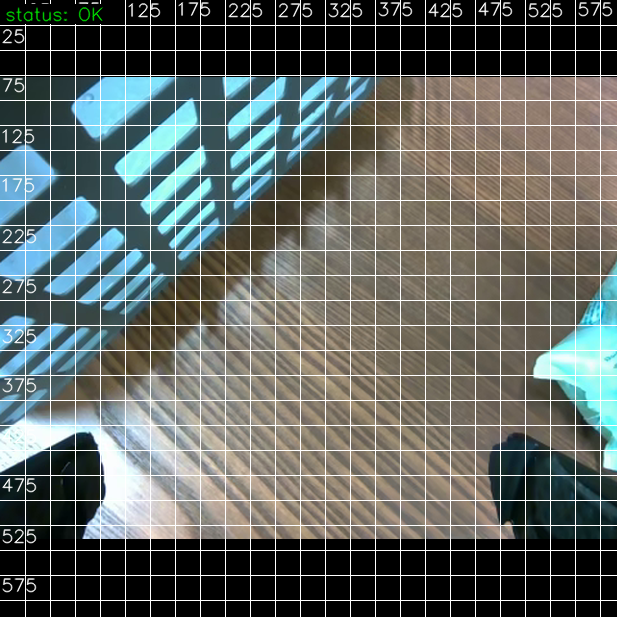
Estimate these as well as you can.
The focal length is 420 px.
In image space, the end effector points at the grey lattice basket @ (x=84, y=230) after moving up.
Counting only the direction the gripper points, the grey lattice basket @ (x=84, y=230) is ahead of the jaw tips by 40 millimeters.
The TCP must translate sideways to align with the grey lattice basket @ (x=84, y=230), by 59 millimeters left.
